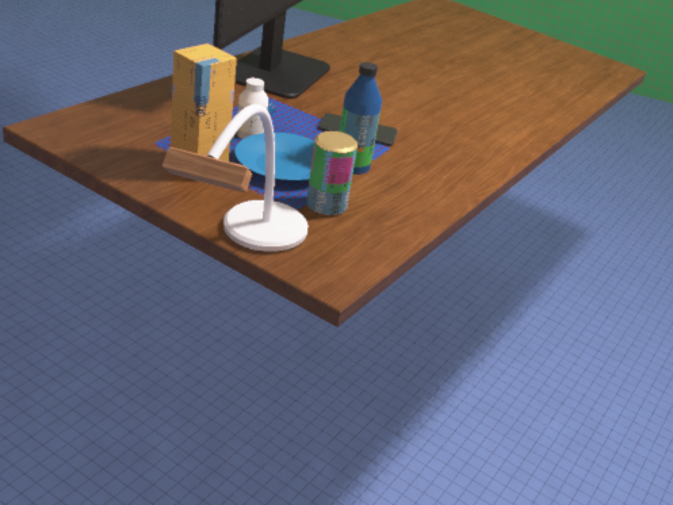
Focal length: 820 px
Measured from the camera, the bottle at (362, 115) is 1.38 m away.
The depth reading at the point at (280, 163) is 1.43 m.
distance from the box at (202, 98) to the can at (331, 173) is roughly 0.22 m
